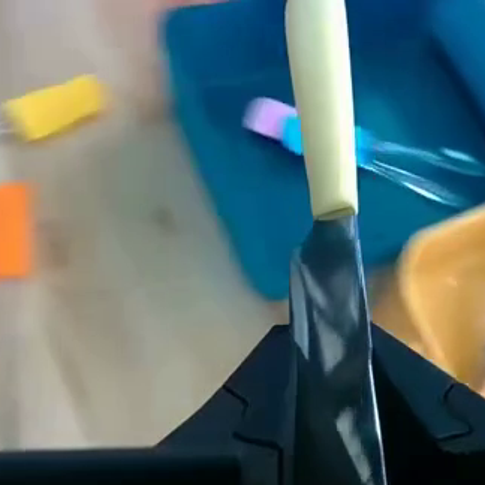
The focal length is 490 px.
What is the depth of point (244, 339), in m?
0.299
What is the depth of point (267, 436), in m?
0.061
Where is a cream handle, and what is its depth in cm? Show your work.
Position in the image: (316, 30)
Edge pixels: (298, 110), (351, 106)
Apparent size = √((351 − 298)² + (110 − 106)²) = 53 px
True size ≈ 1.4 cm
Depth = focal length × true size / apparent size = 490 × 1.4 / 53 = 12.9 cm
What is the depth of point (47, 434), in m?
0.254
